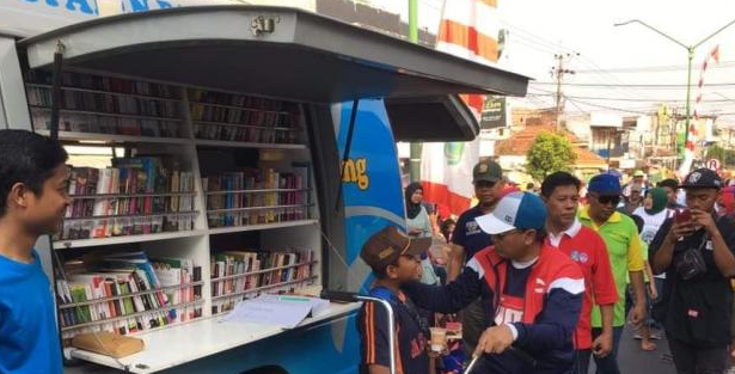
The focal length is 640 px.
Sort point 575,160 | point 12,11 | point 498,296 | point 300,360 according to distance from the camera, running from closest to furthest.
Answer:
point 12,11 → point 498,296 → point 300,360 → point 575,160

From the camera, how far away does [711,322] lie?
406cm

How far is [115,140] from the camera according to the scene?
282cm

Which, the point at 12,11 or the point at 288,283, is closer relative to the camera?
the point at 12,11

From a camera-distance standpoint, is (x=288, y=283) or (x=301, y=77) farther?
(x=288, y=283)

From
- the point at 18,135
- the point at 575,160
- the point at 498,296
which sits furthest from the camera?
the point at 575,160

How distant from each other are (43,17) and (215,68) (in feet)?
2.28

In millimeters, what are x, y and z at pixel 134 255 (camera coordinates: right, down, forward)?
(-1108, 324, 3028)

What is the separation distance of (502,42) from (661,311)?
21.8 ft

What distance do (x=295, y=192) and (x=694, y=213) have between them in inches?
97.2

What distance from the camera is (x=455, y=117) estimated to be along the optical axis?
4.53 m

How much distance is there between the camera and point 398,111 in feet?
15.8

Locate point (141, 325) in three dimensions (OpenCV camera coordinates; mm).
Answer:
(-1036, 636, 2922)

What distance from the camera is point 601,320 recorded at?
398 cm

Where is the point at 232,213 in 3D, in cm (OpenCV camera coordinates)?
(-73, 14, 345)

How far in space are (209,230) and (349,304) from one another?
0.93 meters

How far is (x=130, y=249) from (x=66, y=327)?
68 centimetres

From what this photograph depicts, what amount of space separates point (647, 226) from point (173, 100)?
632 cm

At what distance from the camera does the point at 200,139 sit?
10.7 feet

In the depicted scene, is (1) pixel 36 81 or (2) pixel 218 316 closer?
(1) pixel 36 81

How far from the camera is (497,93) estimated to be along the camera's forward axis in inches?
133

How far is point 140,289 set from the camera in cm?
292

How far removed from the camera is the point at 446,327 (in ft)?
14.3
